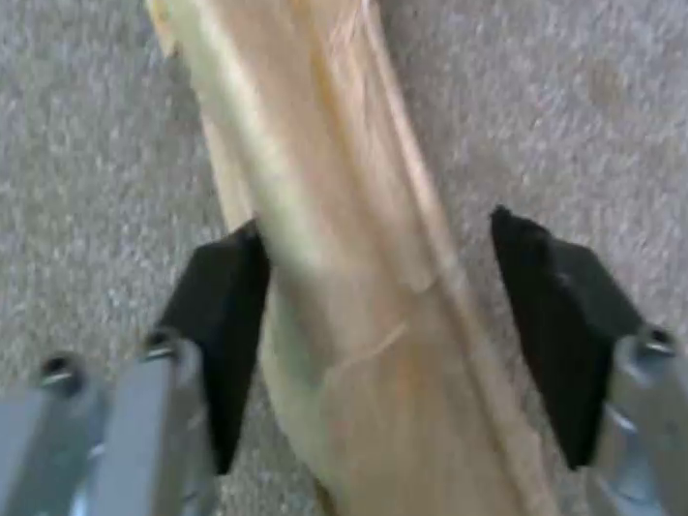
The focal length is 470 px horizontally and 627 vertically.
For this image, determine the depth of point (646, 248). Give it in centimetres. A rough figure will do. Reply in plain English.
It's about 15 cm away.
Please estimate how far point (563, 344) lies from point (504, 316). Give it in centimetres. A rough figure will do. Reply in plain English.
It's about 5 cm.
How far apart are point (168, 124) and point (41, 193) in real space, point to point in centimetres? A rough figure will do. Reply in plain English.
About 4 cm apart.
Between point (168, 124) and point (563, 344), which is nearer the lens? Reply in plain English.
The closer one is point (563, 344).
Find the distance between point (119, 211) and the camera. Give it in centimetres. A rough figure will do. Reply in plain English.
About 15 cm from the camera.
